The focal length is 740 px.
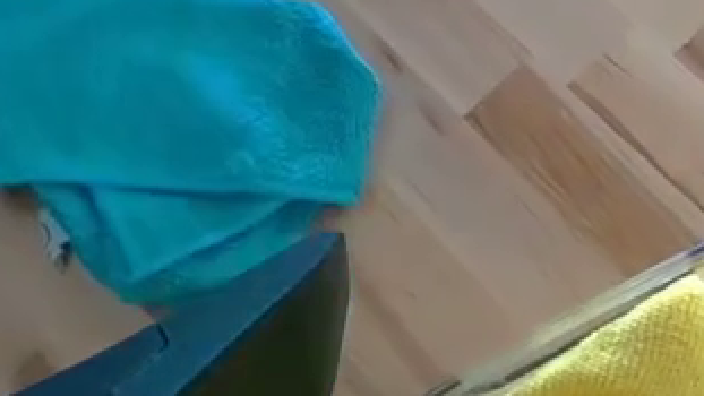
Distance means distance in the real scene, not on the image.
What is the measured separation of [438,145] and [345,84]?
0.157 ft

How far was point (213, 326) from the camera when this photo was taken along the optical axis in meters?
0.078

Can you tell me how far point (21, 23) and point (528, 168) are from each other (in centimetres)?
23.2

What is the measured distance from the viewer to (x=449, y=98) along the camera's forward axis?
32.5 centimetres

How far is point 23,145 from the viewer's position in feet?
1.078

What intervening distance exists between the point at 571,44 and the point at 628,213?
3.29 inches

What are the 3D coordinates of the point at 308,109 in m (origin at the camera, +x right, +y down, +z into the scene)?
(-0.016, -0.037, 0.310)

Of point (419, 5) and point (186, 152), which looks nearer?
point (186, 152)

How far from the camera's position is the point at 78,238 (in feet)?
1.044

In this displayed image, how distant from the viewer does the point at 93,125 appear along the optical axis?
32.5 centimetres

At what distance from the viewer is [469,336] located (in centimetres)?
29.4

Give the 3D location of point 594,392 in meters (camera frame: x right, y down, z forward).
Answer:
(0.062, 0.050, 0.184)

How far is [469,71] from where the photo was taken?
0.326m

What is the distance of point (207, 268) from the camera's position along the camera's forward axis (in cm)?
30.2

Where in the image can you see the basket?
[567, 331]

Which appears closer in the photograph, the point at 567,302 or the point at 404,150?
the point at 567,302

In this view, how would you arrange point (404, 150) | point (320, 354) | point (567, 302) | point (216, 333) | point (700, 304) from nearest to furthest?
point (216, 333) < point (320, 354) < point (700, 304) < point (567, 302) < point (404, 150)

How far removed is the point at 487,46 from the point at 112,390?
287 mm
